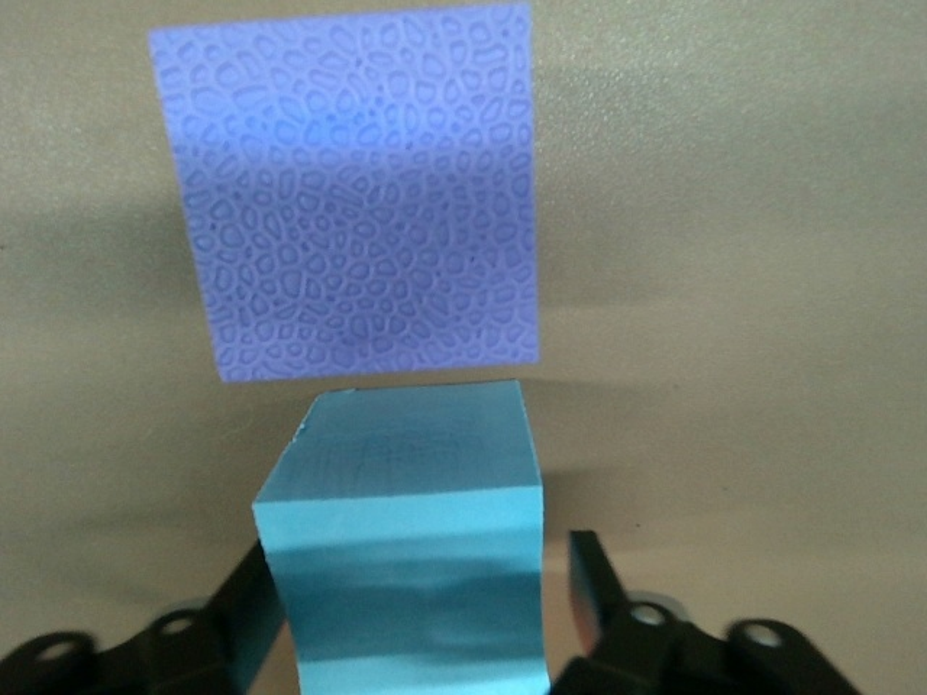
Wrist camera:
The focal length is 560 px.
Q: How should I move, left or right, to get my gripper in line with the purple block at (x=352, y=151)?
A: left
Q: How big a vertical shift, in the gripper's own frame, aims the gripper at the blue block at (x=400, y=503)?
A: 3.3 cm up
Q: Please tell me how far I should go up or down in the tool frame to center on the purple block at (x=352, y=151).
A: 11.4 cm up
